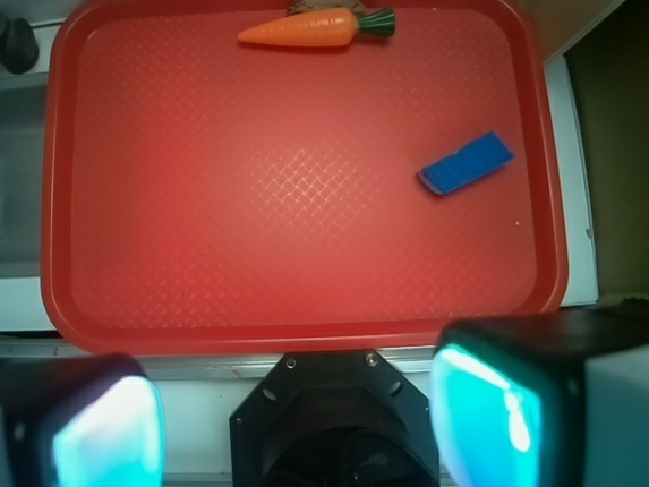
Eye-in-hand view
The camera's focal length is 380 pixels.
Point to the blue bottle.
not visible
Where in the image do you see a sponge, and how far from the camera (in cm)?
(466, 164), 31 cm
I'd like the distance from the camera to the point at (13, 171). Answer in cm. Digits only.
29
